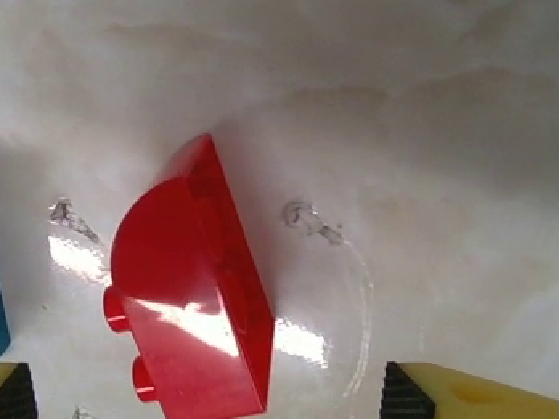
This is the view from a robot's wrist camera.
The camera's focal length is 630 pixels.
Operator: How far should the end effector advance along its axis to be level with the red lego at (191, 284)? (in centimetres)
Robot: 2.0 cm
